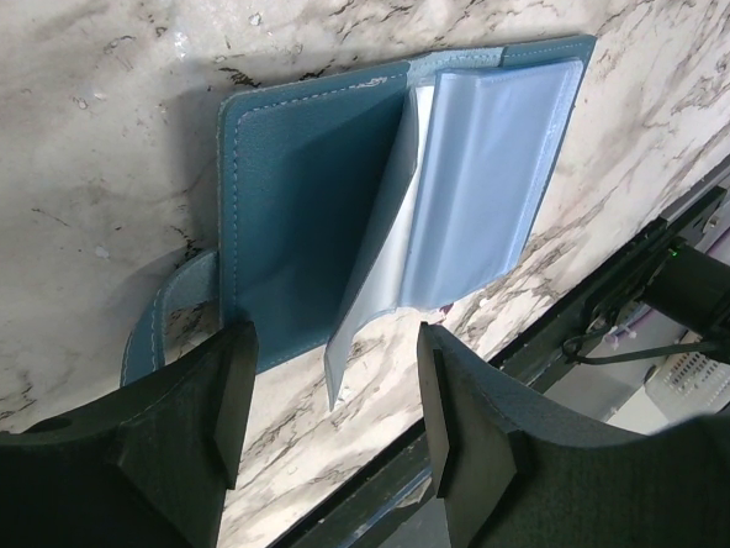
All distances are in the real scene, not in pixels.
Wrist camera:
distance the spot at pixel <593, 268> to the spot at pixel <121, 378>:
328mm.
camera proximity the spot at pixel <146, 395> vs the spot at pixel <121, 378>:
The spot at pixel <146, 395>.
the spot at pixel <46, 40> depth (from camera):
86mm.
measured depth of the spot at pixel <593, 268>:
358mm.
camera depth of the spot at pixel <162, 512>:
77mm.
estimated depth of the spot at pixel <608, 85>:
222mm.
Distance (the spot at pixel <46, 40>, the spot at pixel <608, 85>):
222mm.
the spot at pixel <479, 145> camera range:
157mm.
